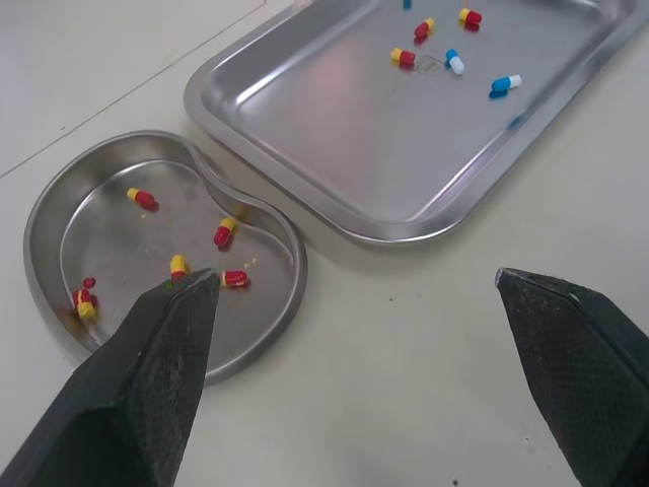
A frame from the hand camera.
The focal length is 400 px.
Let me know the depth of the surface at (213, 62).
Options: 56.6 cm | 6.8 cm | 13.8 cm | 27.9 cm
27.9 cm
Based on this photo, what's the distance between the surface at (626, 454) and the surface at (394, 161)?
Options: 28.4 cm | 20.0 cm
20.0 cm
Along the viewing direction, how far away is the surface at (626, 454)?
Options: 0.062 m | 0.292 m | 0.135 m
0.062 m
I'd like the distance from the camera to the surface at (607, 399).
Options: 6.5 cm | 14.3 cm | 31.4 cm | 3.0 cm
6.5 cm
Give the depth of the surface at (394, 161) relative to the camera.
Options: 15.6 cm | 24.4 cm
24.4 cm
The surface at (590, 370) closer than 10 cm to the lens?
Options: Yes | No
Yes
